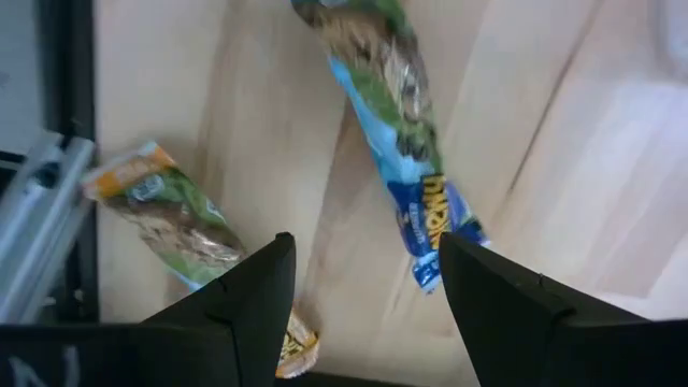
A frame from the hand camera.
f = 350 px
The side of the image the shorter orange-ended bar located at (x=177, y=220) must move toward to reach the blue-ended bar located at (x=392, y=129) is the right.
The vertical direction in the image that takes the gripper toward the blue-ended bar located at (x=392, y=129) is up.
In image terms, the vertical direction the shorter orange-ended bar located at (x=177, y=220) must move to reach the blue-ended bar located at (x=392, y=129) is up.
